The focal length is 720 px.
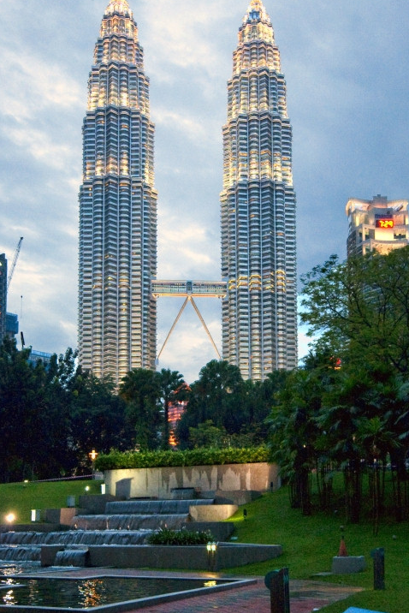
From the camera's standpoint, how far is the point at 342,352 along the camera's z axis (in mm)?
34825

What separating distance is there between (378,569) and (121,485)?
92.3ft

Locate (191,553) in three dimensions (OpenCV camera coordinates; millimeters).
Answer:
(-397, 7362, 21055)

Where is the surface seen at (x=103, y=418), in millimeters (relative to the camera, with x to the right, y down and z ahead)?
(-9088, 10033, 64196)

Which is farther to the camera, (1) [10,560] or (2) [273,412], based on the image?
(2) [273,412]

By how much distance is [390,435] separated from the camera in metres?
24.7

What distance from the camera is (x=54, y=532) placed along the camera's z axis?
102ft

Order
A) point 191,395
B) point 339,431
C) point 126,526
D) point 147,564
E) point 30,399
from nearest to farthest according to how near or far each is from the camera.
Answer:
point 147,564 < point 339,431 < point 126,526 < point 30,399 < point 191,395

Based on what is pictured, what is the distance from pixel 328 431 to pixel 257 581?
1047 cm

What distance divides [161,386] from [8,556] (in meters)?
44.2

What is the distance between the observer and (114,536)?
90.7ft

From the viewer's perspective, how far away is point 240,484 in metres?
37.3

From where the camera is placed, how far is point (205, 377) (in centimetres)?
7387

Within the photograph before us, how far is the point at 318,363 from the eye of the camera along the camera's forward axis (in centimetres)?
3614

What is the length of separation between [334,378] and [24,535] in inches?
589

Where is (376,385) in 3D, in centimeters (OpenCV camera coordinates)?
(644, 298, 2679)

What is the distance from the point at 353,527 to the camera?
83.8ft

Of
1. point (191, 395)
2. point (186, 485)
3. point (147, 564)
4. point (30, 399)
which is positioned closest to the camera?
point (147, 564)

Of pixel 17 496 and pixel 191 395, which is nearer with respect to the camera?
pixel 17 496

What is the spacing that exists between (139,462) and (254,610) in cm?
2829

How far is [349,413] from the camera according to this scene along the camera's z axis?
2626 centimetres

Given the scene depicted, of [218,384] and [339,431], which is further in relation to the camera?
[218,384]

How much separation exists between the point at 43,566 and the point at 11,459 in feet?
110
